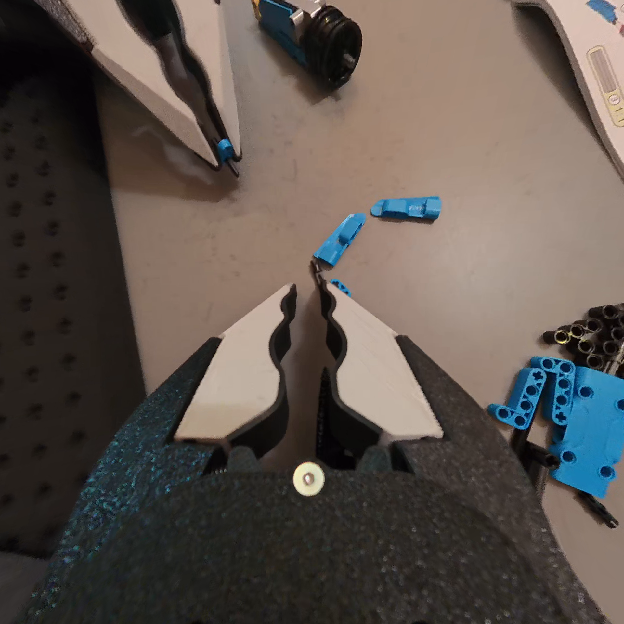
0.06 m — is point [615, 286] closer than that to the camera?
No.
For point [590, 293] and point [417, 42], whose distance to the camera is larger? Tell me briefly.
Between point [590, 293] and point [417, 42], the greater distance from the camera belongs to point [417, 42].
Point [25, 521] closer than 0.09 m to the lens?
No.
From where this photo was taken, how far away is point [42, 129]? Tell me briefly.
From the viewpoint of this photo, point [42, 129] is 0.176 m away.
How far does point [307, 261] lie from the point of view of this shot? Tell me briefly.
The camera sees point [307, 261] at a depth of 0.162 m.
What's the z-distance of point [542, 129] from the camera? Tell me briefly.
Point [542, 129] sits 0.155 m from the camera.
